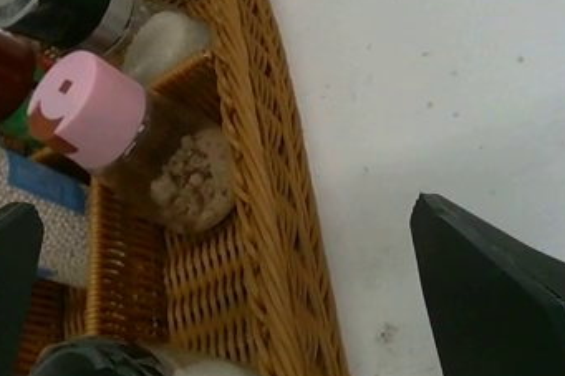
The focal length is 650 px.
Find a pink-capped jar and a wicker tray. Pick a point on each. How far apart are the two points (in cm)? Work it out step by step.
Pink-capped jar: at (161, 154), depth ≈ 31.7 cm
Wicker tray: at (179, 297), depth ≈ 34.8 cm
Offset across the image ≈ 7.7 cm
Depth offset = 34.8 - 31.7 = 3.1 cm
Distance = sqrt(offset across the image^2 + depth offset^2) = sqrt(7.7^2 + 3.1^2) = 8.3 cm
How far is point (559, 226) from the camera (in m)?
0.26
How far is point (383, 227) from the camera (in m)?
0.30
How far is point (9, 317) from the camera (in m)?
0.13
